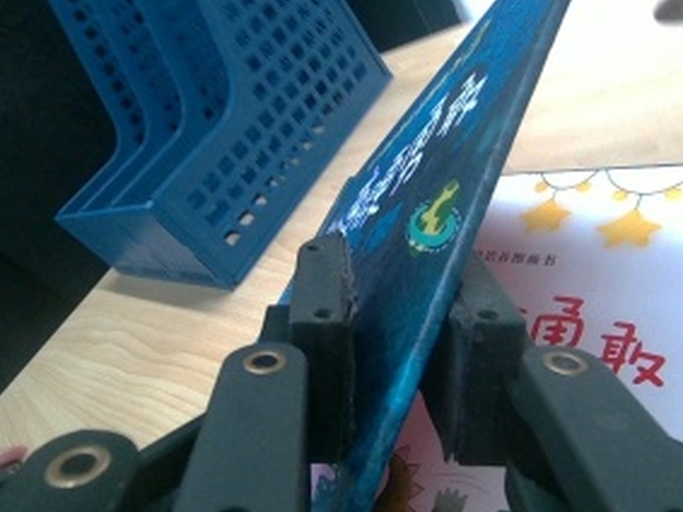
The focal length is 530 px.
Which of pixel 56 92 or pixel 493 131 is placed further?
pixel 56 92

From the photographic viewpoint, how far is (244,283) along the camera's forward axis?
383 millimetres

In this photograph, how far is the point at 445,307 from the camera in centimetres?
8.1

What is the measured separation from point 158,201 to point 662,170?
28.3 cm

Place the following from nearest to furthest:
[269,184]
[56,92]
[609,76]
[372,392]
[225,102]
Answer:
[372,392]
[609,76]
[269,184]
[225,102]
[56,92]

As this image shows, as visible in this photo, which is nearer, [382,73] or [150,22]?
[150,22]

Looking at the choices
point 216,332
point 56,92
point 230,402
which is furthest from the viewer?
point 56,92

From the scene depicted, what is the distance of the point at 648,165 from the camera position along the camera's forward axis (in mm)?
230

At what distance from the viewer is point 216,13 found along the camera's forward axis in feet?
1.202

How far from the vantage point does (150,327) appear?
431 millimetres

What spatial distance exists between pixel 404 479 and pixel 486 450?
12.0 cm

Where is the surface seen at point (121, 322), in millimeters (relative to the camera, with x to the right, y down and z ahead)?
(-200, 60, 474)

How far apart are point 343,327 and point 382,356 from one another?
0.014 metres

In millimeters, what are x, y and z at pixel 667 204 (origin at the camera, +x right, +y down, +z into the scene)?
(131, -21, 211)

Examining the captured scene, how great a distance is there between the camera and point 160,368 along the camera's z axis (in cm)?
37.2

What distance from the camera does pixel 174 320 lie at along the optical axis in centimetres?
41.1

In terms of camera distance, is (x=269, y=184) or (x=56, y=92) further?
(x=56, y=92)

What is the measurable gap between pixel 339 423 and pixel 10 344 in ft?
4.354

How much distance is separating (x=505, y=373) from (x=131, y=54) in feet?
1.683

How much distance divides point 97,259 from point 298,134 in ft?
3.463

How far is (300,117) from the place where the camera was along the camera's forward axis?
0.422 meters

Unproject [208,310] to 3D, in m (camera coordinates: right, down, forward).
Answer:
(-0.099, 0.040, 0.390)

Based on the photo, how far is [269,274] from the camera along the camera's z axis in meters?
0.370
